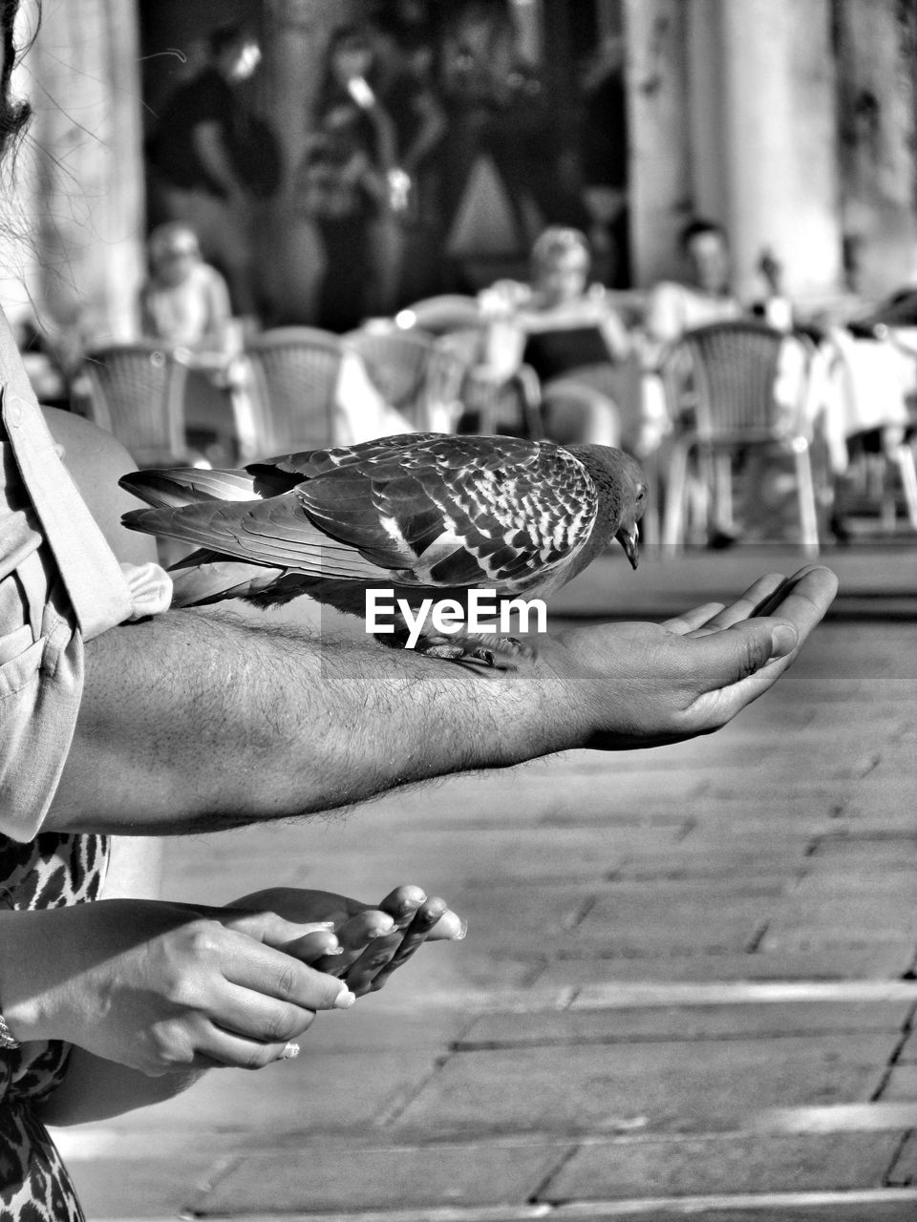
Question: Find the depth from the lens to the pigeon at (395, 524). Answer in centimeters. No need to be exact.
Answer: 167 cm

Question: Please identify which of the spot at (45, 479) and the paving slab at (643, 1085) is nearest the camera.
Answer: The spot at (45, 479)

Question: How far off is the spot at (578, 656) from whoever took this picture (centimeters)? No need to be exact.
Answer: 171 cm

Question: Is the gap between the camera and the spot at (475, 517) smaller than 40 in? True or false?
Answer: False

